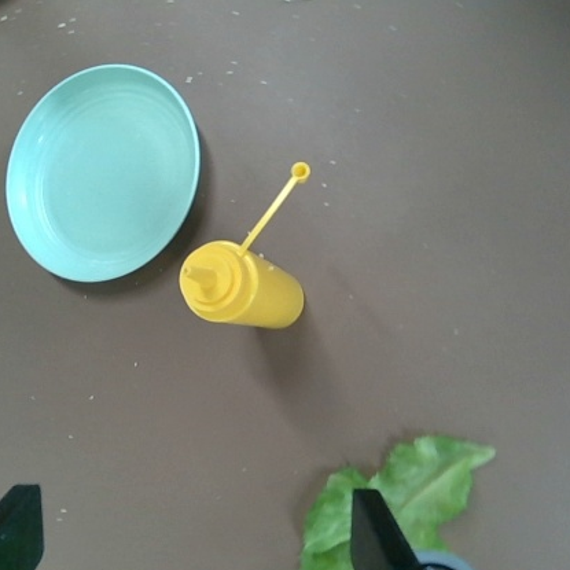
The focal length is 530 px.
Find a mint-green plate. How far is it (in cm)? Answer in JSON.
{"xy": [103, 166], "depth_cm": 49.6}
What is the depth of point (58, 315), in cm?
50.7
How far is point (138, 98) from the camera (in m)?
0.482
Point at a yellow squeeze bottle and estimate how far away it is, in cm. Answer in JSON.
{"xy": [231, 285], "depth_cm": 29.2}
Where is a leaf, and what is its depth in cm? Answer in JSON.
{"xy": [423, 480], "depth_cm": 38.7}
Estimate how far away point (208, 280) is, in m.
0.293
